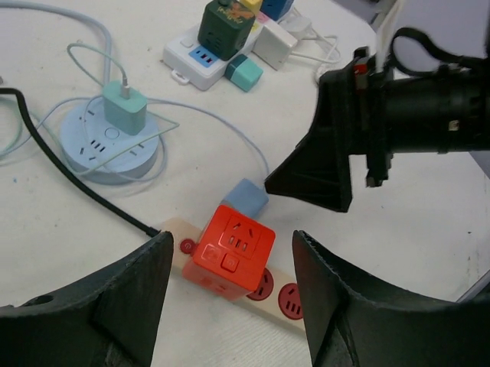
**Which way along the left-right axis of the frame is the red adapter cube at (227,263) from the hand?**
left

**Is the gap between the gripper fingertips and the beige power strip larger than 7 cm, measured in a straight line? Write 1 for yes and 0 for no.**
1

**Would 5 cm of travel straight ahead put the fingertips short of the red adapter cube at (227,263)? Write 1 for yes and 0 for no.**
0

